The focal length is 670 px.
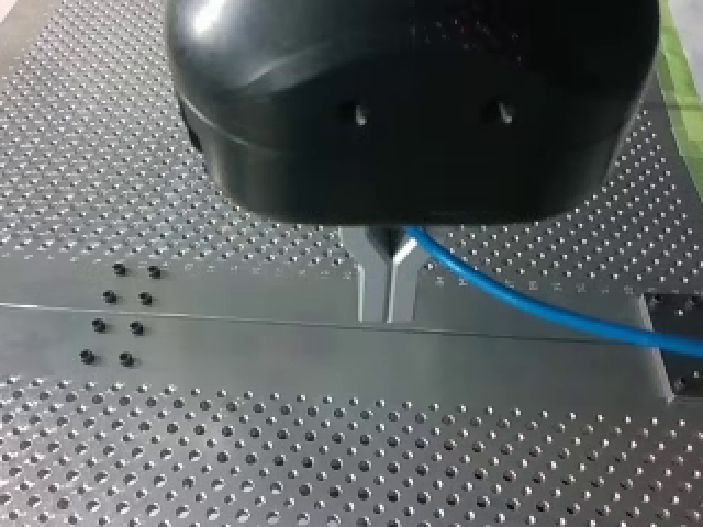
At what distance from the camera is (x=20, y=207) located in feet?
2.035

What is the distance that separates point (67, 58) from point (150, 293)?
385 millimetres

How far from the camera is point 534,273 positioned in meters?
0.586

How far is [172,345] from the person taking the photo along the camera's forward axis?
0.523 m

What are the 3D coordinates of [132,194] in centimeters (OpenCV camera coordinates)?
(-20.9, -6.6, 63.7)

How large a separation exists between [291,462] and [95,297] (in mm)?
223

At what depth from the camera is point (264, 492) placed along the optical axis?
0.447 m

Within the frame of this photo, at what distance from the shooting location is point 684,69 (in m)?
0.804

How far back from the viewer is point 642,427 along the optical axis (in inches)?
19.30

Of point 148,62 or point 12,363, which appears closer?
point 12,363

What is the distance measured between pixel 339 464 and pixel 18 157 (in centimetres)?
45.5

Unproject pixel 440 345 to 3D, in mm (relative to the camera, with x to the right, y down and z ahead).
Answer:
(71, 66, 532)

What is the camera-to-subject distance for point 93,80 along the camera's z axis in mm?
757

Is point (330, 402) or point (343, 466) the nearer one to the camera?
point (343, 466)

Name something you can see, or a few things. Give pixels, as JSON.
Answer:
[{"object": "blue cable", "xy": [565, 319]}]

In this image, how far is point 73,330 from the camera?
53.0 centimetres

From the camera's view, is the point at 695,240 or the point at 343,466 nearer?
the point at 343,466

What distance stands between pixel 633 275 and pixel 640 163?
0.156m
